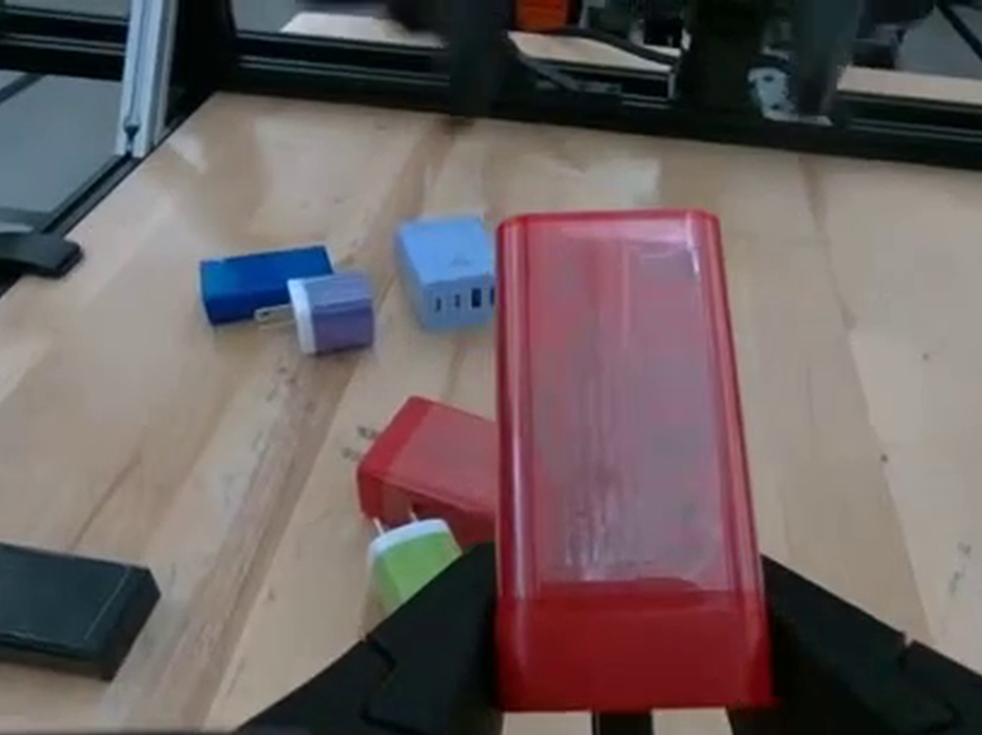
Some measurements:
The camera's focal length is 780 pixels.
**Question:** Can u tell how long the red block at <632, 629> is
Answer in cm. Just the number.
**Answer:** 5.2

**Question:** Find the distance between the red block at <632, 629> and the camera. Answer in cm. Just the number.
**Answer:** 7.3

**Question:** the red block at <632, 629>, width
Answer in cm. Just the number.
**Answer:** 2.4

